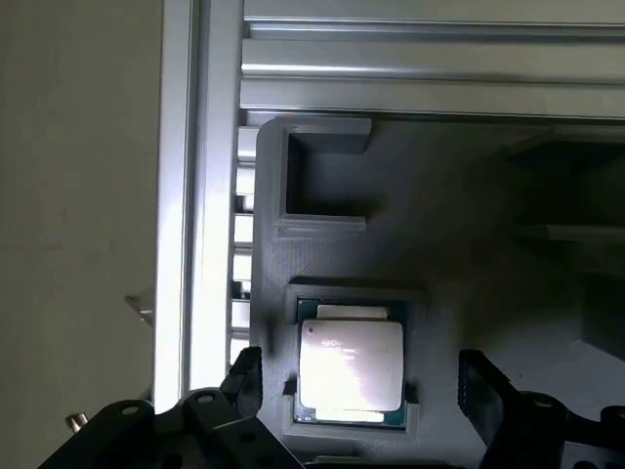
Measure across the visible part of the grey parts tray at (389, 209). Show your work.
Physical size: about 14.1 cm
Opposite edges: (252, 289), (582, 294)
Apparent size = sqrt((582 - 252)^2 + (294 - 289)^2) = 330 px
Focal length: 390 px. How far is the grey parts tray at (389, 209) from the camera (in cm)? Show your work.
Depth = focal length * physical size / apparent size = 390 * 14.1 / 330 = 16.7 cm
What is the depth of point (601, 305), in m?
0.151
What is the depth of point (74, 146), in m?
0.996
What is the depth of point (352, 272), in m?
0.167
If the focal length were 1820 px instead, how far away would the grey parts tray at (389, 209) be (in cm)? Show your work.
Depth = focal length * physical size / apparent size = 1820 * 14.1 / 330 = 77.8 cm
